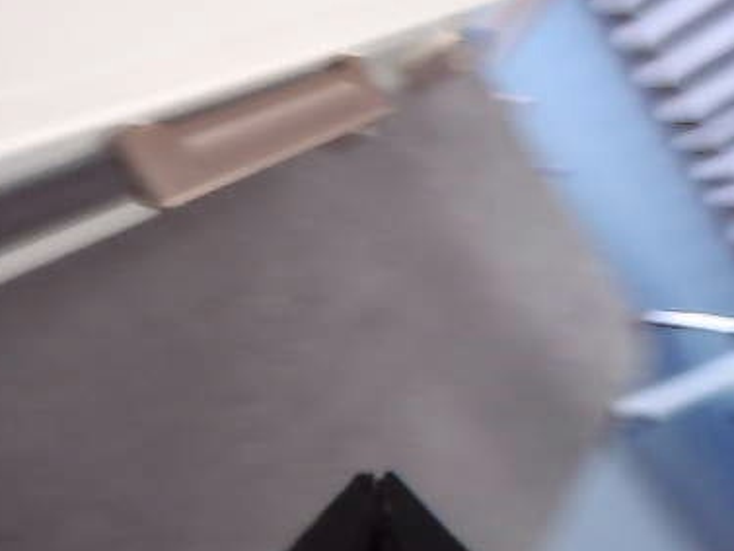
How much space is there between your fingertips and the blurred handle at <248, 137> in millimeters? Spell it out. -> Two hundred three millimetres.
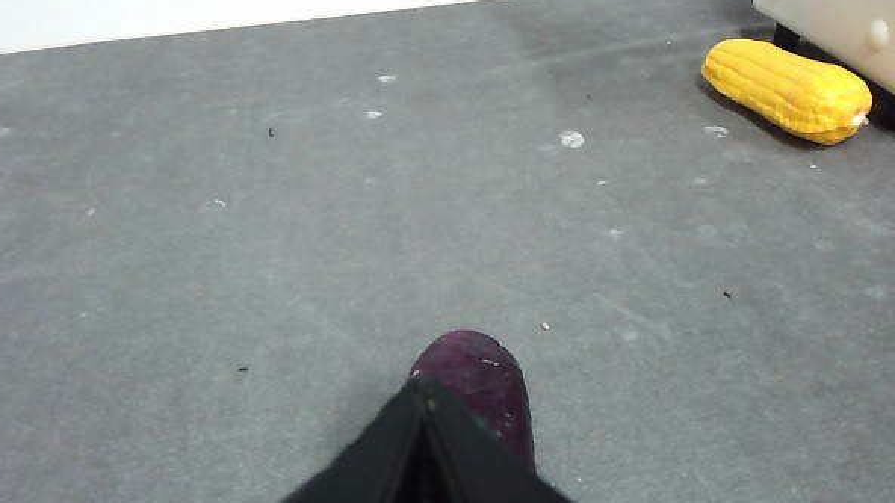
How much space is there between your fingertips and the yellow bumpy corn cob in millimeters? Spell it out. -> Three hundred ninety-one millimetres.
